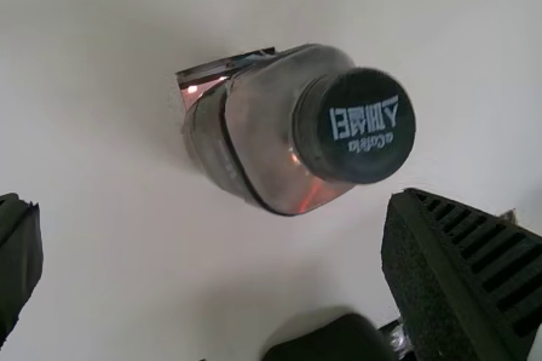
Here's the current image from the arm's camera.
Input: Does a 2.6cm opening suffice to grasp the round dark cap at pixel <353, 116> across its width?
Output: no
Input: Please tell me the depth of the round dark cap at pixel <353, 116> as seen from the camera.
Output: approx. 15.7cm
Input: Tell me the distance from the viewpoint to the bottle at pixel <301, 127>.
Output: approx. 16.6cm
